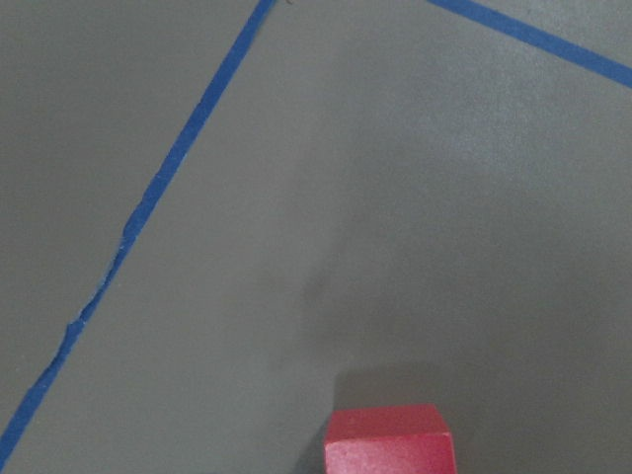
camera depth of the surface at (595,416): 22.0 cm
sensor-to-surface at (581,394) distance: 22.2 cm
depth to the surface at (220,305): 24.4 cm
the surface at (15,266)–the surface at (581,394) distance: 30.9 cm
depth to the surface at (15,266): 25.8 cm
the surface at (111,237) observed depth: 25.5 cm
